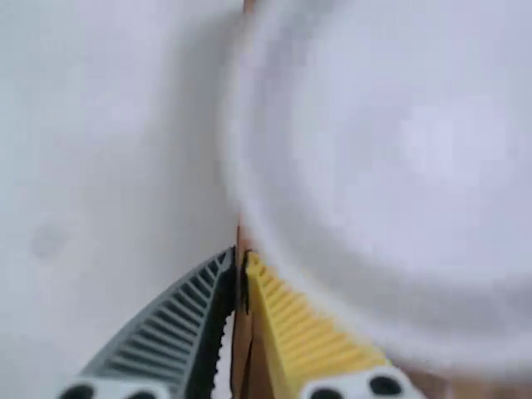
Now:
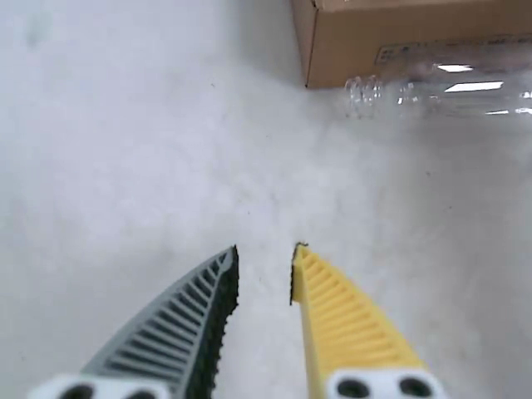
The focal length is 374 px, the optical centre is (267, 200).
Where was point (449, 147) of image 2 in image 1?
out of view
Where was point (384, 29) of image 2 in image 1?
out of view
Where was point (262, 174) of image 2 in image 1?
out of view
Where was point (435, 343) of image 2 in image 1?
out of view
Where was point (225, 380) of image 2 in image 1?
out of view
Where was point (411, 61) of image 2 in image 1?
out of view
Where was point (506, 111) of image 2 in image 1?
out of view
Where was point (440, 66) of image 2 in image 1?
out of view
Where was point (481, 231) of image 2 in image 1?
out of view
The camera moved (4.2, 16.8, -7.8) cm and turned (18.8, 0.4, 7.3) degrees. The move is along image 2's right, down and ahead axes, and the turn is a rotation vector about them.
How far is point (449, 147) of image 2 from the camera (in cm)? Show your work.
Match in image 1: out of view, so can't triangulate
Estimated depth: about 19.7 cm
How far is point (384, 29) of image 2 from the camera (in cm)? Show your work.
Match in image 1: out of view, so can't triangulate
Estimated depth: about 16.7 cm
